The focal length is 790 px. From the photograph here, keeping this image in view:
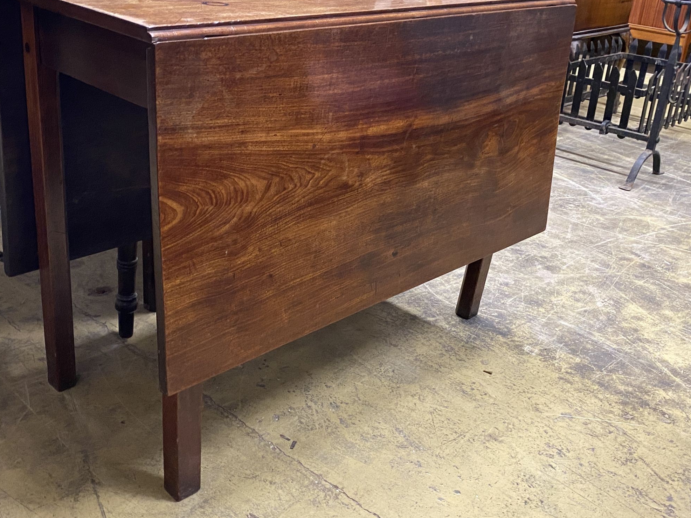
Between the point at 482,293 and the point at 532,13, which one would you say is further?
the point at 482,293

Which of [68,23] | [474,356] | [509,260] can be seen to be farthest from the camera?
[509,260]

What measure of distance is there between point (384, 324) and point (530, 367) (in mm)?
366

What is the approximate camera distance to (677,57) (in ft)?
10.7

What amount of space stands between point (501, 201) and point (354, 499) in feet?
2.52

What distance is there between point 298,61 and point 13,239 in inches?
29.6

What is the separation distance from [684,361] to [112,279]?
1.46 meters

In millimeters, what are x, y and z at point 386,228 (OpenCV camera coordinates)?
(77, -59, 1512)

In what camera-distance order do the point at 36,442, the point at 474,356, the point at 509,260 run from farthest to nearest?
1. the point at 509,260
2. the point at 474,356
3. the point at 36,442

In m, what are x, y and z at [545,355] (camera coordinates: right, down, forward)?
(0.48, 0.23, 1.93)

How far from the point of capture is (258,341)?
1.34 meters

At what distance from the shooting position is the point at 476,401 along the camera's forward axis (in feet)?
5.63

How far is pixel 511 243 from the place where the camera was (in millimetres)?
1917

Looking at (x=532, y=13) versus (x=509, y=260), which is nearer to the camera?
(x=532, y=13)

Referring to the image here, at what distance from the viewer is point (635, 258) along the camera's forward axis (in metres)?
2.52

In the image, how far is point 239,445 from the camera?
1510 millimetres

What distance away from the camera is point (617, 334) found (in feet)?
6.73

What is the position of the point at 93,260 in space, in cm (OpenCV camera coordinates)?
(-71, 1, 220)

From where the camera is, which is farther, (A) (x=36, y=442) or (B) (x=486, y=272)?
(B) (x=486, y=272)

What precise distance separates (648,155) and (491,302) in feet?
4.71

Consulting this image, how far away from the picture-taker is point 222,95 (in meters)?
1.13

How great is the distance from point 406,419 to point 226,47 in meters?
0.87

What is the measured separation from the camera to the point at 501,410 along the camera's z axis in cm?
169
